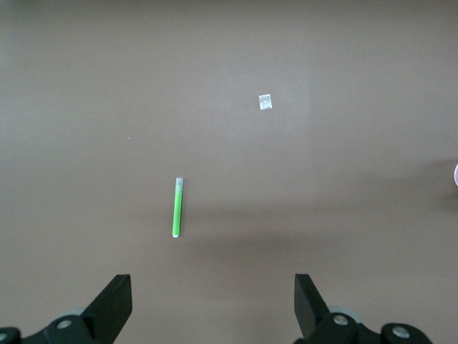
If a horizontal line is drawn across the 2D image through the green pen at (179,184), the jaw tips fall below it.
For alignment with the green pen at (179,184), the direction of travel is left.
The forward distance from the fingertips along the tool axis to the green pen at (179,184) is 43.8 centimeters.
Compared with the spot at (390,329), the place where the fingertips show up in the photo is higher.
